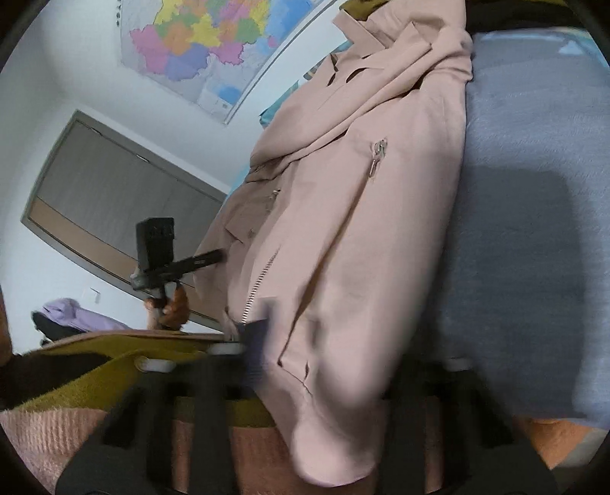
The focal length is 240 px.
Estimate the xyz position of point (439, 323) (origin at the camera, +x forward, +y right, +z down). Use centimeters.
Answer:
(9.3, 6.2, 3.3)

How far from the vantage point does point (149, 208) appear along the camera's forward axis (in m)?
1.361

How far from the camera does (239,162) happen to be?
1167mm

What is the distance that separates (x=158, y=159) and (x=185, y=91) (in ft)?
2.824

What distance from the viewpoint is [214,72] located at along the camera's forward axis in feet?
1.823

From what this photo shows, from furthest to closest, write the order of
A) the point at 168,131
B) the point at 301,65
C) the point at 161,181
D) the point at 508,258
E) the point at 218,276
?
1. the point at 161,181
2. the point at 168,131
3. the point at 301,65
4. the point at 218,276
5. the point at 508,258

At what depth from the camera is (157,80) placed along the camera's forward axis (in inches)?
24.81

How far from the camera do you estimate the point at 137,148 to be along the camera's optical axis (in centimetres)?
124.5

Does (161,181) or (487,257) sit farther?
(161,181)

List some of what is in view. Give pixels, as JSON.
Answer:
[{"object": "map", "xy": [206, 42]}, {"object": "grey-blue blanket", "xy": [534, 190]}]

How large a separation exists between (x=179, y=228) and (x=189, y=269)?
1355mm

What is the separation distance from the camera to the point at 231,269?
0.336 m

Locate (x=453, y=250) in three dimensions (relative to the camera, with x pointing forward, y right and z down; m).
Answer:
(0.099, 0.073, -0.001)

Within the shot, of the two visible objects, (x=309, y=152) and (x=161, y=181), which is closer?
(x=309, y=152)

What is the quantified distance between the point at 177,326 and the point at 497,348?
43.6 cm

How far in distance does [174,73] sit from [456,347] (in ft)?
3.344

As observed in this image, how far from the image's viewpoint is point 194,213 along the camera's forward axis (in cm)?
149.9

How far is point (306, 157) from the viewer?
0.940 ft
